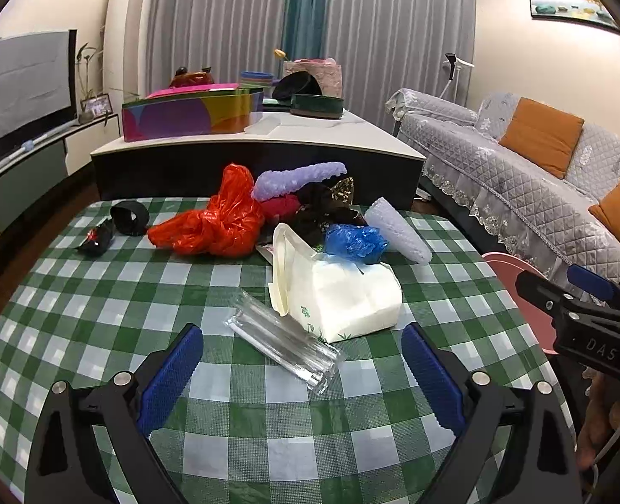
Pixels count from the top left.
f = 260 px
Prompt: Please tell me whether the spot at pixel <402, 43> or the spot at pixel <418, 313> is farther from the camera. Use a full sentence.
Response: Comparing how far the spot at pixel <402, 43> and the spot at pixel <418, 313> are from the camera, the farther is the spot at pixel <402, 43>.

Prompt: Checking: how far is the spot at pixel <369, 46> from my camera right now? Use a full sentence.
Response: Along the camera's viewing axis, the spot at pixel <369, 46> is 1.58 metres out.

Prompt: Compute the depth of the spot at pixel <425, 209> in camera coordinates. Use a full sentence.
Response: The z-distance from the camera to the spot at pixel <425, 209> is 1.17 metres.

